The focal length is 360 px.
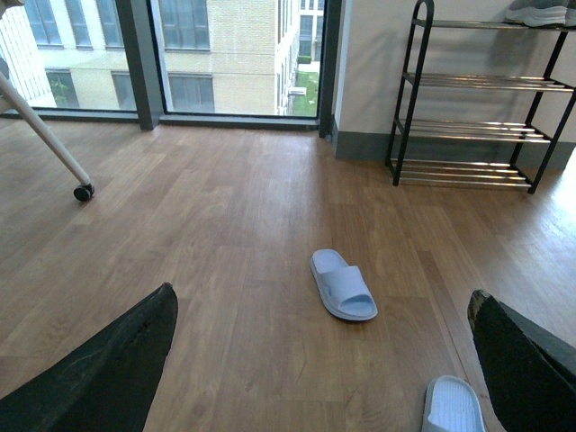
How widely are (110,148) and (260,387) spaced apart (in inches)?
51.36

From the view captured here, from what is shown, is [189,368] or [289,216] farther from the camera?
[289,216]

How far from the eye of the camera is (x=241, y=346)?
0.673 m

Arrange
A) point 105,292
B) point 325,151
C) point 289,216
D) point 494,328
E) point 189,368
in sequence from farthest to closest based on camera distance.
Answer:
1. point 325,151
2. point 289,216
3. point 105,292
4. point 189,368
5. point 494,328

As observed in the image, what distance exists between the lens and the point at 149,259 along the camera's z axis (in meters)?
0.884

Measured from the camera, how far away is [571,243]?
0.958 metres

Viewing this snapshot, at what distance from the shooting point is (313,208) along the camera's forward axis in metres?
1.108

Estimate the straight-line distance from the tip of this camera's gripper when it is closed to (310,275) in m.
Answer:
0.752

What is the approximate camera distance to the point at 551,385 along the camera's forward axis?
0.231ft

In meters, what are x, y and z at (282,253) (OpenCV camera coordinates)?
(-0.012, 0.081, 0.914)

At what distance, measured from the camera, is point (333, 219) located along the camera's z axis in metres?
1.056

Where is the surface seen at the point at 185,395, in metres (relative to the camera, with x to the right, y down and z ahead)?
(-0.167, 0.288, 0.590)

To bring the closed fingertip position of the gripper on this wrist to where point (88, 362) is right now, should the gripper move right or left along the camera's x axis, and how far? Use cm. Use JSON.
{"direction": "left", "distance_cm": 4.7}

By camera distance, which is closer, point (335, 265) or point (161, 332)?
point (161, 332)

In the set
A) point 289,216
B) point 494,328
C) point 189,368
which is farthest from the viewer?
point 289,216

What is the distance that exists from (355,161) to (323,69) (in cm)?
43.2

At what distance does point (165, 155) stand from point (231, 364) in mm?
1057

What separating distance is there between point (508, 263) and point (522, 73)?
0.721m

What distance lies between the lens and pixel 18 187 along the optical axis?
3.949 ft

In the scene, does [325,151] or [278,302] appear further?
[325,151]

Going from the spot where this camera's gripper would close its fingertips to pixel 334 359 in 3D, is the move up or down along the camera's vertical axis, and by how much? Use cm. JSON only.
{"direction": "down", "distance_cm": 23.0}

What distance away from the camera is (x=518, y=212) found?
42.95 inches

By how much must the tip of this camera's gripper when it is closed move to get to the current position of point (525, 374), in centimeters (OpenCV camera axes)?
(4.3, 1.2, -2.5)

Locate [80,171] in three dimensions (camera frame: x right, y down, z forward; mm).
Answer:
(-655, -159, 1130)

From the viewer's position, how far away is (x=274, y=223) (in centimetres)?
102.9

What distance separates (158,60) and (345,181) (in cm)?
108.1

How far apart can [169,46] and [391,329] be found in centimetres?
160.3
